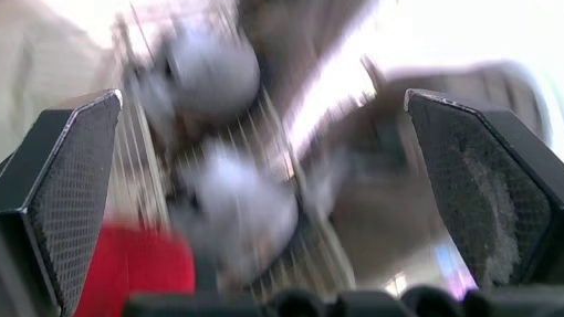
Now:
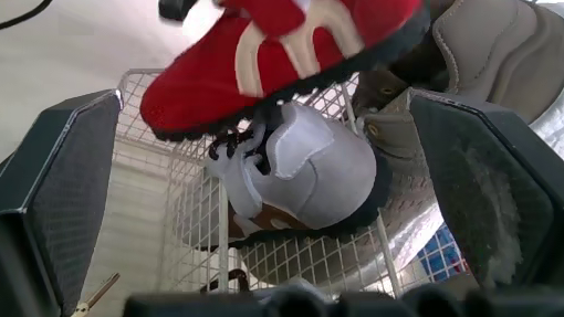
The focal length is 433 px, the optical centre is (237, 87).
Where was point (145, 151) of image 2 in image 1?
hidden
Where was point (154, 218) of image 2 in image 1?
hidden
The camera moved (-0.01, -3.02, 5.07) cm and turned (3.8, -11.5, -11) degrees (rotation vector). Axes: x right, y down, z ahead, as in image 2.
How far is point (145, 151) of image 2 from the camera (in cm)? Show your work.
In image 1: hidden, so can't triangulate
Depth ~ 40.2 cm
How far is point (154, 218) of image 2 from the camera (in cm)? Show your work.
In image 1: hidden, so can't triangulate
Depth ~ 36.9 cm
